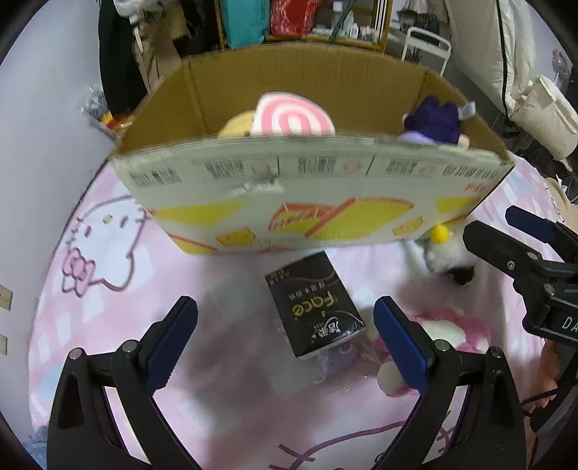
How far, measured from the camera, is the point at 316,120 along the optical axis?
12.4 cm

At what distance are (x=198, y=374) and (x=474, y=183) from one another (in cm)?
22.8

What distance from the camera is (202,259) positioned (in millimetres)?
170

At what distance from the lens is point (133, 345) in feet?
0.204

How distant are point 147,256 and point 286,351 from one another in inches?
5.54

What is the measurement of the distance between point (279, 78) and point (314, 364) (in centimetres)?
23.6

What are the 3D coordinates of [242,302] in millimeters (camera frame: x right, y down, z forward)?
(-31, 49, 156)

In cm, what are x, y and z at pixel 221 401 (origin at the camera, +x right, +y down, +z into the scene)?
(-4.5, 11.6, 12.0)

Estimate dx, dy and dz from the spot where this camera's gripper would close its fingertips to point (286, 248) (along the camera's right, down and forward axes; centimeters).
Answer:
(0.0, -2.5, 3.7)

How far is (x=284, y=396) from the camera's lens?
123mm

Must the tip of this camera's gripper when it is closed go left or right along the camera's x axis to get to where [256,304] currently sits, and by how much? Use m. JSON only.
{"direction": "left", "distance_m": 0.021}

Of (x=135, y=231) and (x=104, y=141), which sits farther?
(x=104, y=141)

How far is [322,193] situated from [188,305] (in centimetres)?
8.6

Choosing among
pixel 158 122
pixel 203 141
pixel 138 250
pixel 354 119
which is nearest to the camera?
pixel 203 141

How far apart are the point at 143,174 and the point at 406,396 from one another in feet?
0.713

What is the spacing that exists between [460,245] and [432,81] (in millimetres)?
161

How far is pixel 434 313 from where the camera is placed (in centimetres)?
14.1

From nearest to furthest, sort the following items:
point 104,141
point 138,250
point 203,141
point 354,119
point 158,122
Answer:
1. point 203,141
2. point 158,122
3. point 138,250
4. point 354,119
5. point 104,141

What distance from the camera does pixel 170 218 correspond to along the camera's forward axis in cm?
11.9

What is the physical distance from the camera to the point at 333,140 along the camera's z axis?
7.7 cm

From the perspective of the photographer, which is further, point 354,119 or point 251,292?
point 354,119

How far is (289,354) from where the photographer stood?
5.45 inches

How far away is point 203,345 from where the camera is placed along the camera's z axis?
140 mm

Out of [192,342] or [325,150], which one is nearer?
[325,150]

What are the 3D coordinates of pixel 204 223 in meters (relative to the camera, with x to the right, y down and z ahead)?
(-0.049, -0.007, 0.127)

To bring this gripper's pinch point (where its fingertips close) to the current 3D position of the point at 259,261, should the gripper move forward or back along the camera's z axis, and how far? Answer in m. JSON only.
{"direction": "forward", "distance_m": 0.041}

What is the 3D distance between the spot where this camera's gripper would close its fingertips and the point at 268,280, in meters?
0.025
